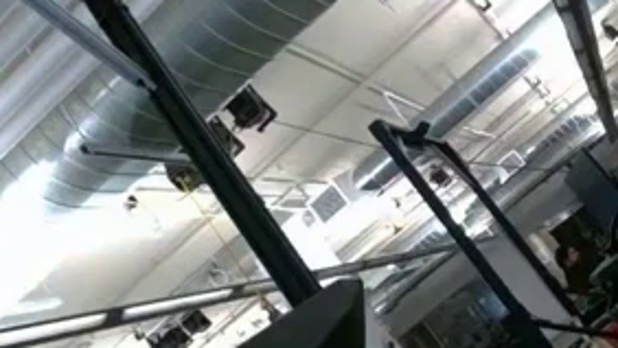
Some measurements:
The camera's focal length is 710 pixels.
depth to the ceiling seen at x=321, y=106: 4.61 metres
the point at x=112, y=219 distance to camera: 3.94 metres
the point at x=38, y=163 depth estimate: 3.03 metres
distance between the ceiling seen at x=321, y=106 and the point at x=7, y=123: 2.13 metres
